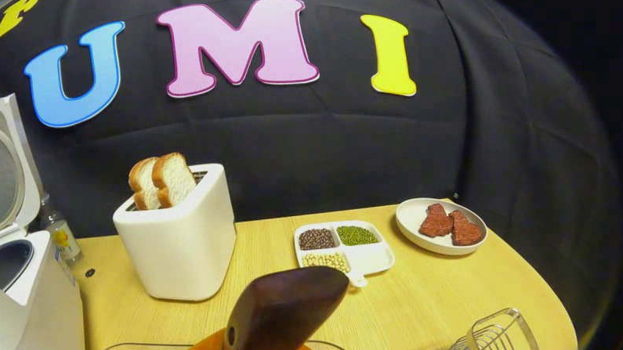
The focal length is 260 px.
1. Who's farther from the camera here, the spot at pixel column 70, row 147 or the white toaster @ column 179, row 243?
The spot at pixel column 70, row 147, I'd say.
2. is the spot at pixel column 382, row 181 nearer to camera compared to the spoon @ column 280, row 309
Nope.
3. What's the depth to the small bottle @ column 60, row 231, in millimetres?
288 mm, roughly.
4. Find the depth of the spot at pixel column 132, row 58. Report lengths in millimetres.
It's about 403 mm away.
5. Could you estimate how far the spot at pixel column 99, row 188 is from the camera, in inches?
Estimated at 17.4 in.
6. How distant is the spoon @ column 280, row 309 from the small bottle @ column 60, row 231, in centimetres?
52.5 cm
